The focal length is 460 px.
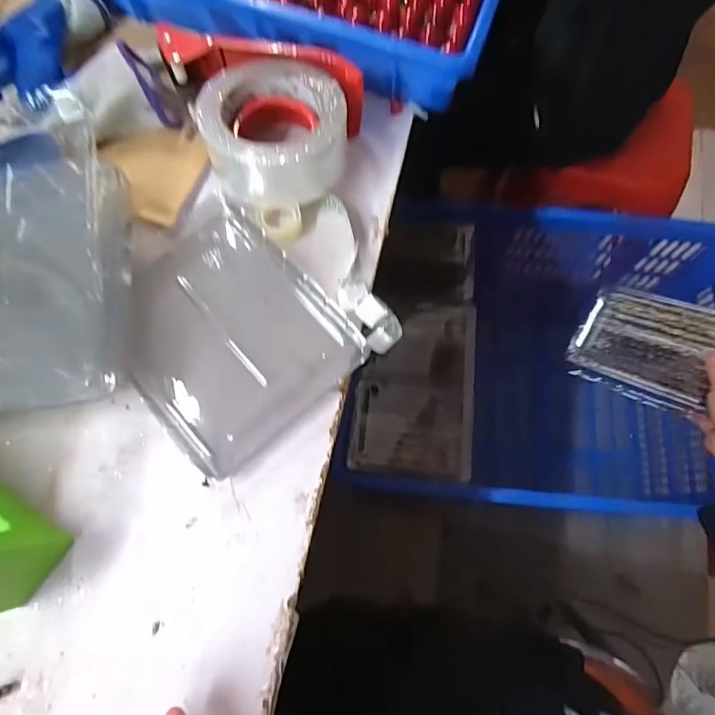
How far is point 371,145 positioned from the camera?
0.408m

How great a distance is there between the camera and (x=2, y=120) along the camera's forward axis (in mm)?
378

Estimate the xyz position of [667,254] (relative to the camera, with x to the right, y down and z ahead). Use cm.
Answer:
(55.0, -18.2, 79.7)

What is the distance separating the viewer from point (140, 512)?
327mm

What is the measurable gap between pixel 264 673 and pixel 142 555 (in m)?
0.113

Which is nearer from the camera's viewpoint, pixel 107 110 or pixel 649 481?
pixel 107 110

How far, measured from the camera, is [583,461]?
995mm

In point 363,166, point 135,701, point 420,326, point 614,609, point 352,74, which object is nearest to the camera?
point 135,701

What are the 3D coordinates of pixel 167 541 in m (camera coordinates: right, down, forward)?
(-0.130, 0.127, 0.319)

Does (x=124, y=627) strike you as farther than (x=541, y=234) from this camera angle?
No

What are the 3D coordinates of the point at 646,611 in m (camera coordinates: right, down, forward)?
(0.592, 0.520, 0.916)

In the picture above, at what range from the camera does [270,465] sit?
0.331m

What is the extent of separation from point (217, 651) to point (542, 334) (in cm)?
94.3

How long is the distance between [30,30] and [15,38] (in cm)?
1.4

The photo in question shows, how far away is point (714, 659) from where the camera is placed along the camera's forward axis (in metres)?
0.273

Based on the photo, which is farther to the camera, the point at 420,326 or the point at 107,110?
the point at 420,326

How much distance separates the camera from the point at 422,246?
35.08 inches

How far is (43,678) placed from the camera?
295 millimetres

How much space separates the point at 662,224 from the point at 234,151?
729 millimetres

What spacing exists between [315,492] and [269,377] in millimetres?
91

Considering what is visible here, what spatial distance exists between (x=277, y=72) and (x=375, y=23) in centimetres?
10.9

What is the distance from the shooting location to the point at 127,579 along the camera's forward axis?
0.314 metres

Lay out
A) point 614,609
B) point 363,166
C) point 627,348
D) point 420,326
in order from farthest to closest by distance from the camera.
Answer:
point 614,609
point 420,326
point 627,348
point 363,166
